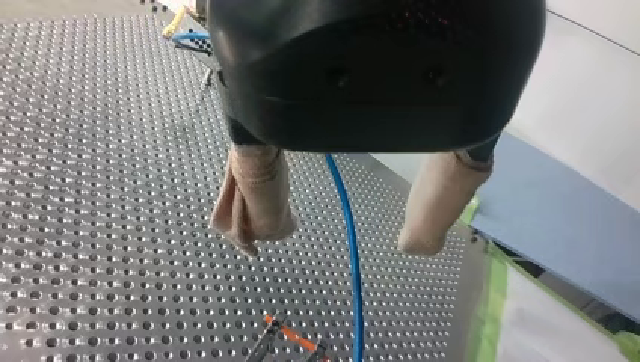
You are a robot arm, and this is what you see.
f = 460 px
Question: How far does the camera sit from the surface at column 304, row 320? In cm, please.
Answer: 49.2

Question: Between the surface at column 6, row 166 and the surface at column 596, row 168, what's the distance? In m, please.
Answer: 1.344

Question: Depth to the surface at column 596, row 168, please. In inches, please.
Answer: 50.1

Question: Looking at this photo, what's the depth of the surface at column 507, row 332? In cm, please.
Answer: 67.1

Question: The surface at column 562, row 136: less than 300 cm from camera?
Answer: yes

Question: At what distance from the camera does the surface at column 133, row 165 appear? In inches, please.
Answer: 21.3

